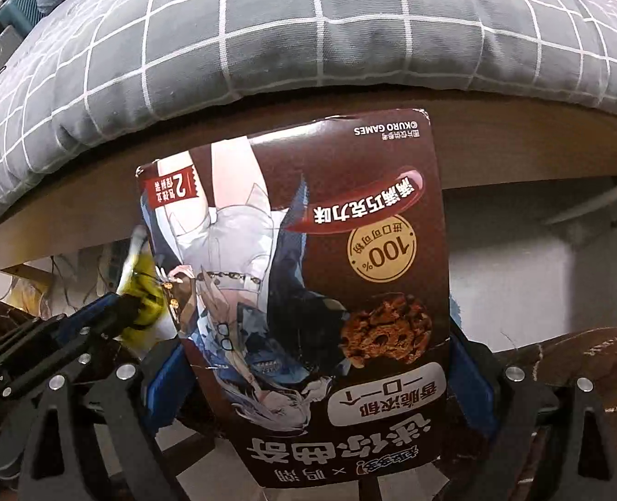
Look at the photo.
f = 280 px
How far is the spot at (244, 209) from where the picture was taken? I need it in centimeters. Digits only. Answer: 7.3
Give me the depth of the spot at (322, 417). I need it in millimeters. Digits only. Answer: 83
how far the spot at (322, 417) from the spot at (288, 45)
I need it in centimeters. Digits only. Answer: 14.1
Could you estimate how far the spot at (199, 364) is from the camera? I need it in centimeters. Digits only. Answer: 8.3
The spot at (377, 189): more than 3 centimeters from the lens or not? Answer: yes
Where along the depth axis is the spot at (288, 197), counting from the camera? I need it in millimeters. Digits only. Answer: 72
